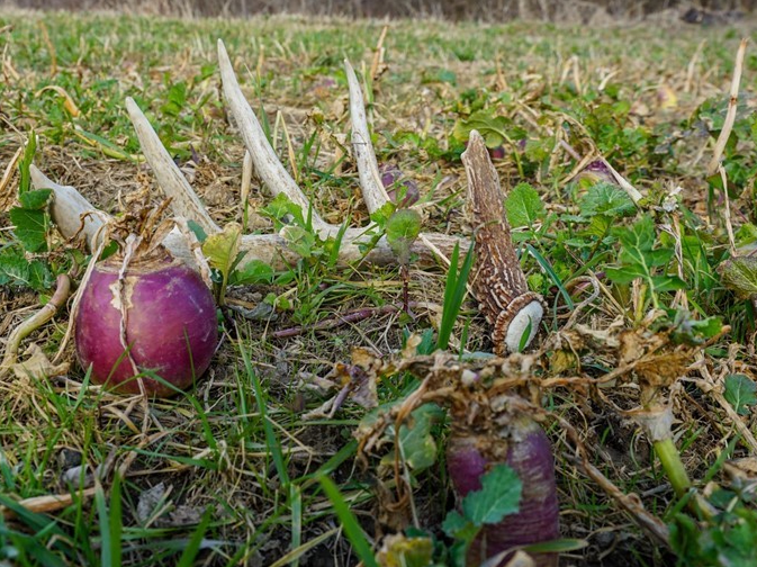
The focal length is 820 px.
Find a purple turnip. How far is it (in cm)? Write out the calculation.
Position in the image: (521, 460)
Edges: (495, 398), (541, 565)
Size in the image = √((541 − 495)² + (565 − 398)²) = 173 px
True size ≈ 9.2 cm
Depth = focal length × true size / size in the image = 820 × 9.2 / 173 = 43.6 cm
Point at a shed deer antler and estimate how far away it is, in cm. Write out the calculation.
Position in the image: (353, 242)
Edges: (32, 169), (515, 257)
Size in the image = √((515 − 32)² + (257 − 169)²) = 491 px
True size ≈ 39.6 cm
Depth = focal length × true size / size in the image = 820 × 39.6 / 491 = 66.1 cm
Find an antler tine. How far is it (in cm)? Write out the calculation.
Position in the image: (497, 258)
Edges: (472, 132), (516, 351)
Size in the image = √((516 − 472)² + (351 − 132)²) = 223 px
True size ≈ 16.0 cm
Depth = focal length × true size / size in the image = 820 × 16.0 / 223 = 58.8 cm
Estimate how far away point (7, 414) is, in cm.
52.6
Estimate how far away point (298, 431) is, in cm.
52.7
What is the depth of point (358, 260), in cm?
68.6
